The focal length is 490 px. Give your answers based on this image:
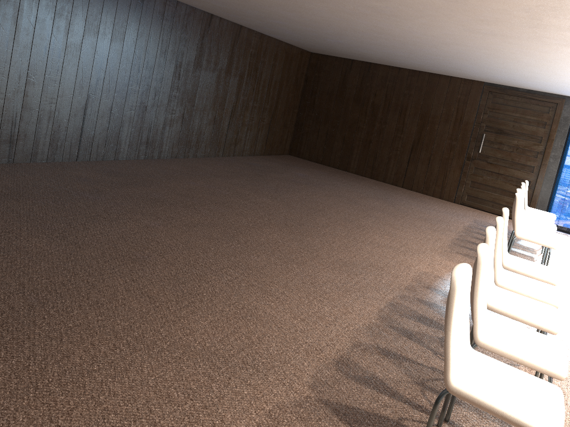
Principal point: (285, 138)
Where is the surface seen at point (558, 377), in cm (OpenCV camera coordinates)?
(132, 116, 236)

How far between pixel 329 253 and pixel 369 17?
8.33ft

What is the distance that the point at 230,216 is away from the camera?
5435 millimetres

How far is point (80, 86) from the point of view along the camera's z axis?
20.4 ft

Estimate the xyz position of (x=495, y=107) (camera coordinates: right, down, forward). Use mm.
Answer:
(4054, -603, 9412)

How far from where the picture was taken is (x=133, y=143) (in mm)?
7236

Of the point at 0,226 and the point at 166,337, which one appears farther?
the point at 0,226

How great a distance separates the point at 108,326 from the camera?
9.05 feet

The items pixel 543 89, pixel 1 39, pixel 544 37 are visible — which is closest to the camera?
pixel 544 37

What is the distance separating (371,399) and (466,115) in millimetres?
7898

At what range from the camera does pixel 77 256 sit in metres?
3.58

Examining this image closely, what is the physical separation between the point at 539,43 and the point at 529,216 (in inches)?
131

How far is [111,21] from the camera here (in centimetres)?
639

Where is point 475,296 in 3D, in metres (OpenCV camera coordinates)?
(1.00, 0.83, 2.55)

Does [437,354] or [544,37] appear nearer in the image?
[437,354]

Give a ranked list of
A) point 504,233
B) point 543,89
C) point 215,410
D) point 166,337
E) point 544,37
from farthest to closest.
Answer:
1. point 543,89
2. point 544,37
3. point 504,233
4. point 166,337
5. point 215,410

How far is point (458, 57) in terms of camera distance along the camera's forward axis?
22.6ft

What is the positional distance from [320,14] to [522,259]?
3.36 m

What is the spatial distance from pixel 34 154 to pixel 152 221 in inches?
86.3

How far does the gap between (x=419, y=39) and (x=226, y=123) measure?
4239 millimetres

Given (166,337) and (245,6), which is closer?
(166,337)

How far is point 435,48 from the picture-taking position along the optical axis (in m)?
6.48

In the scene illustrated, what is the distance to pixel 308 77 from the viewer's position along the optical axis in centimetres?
1134
